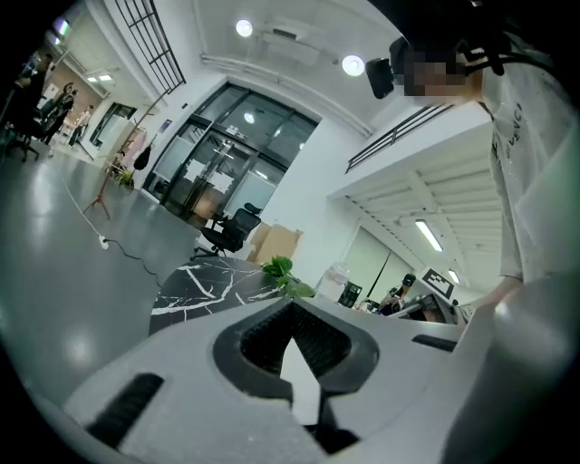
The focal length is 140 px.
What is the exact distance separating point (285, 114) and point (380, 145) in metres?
2.823

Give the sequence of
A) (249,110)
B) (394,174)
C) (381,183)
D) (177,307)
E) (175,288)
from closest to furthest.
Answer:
(177,307), (175,288), (394,174), (381,183), (249,110)

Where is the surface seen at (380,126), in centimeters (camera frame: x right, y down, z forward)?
(245.7, -288.7, 281.8)

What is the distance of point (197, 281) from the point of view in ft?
0.815

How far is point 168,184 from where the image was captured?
284.3 centimetres

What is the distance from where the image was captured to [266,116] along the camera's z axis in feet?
10.678

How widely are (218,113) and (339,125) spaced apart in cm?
356.3

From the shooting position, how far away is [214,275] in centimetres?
31.7

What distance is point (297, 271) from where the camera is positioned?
3.329 metres

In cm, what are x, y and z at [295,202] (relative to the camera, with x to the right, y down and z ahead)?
(12.5, -69.8, 328.1)

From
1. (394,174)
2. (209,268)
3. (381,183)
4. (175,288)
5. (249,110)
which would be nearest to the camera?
(175,288)

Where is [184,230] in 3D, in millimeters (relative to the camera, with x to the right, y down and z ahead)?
(-2253, -12, 2484)

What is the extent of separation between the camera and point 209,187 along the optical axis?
3125mm

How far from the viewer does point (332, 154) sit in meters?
3.340

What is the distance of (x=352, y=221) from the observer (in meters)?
3.555

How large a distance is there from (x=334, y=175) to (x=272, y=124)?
2289mm

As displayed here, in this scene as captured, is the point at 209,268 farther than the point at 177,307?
Yes

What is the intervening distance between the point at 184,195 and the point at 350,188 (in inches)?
159.28

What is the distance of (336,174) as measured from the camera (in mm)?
3397

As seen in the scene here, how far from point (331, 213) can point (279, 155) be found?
6.711 feet

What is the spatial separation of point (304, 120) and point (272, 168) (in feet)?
6.056

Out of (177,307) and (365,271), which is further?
(365,271)

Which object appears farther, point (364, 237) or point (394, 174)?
point (364, 237)
